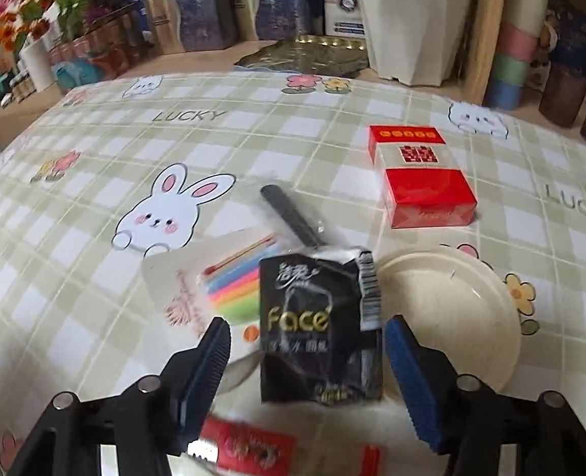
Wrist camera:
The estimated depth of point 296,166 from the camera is 237 millimeters.
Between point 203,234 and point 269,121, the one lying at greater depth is point 269,121.
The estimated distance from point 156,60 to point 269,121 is 552 millimeters.
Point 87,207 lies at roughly 235 millimeters from the camera.
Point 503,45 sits 281 millimeters from the camera.
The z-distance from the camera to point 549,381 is 115 millimeters.
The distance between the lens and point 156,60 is 615 millimeters.
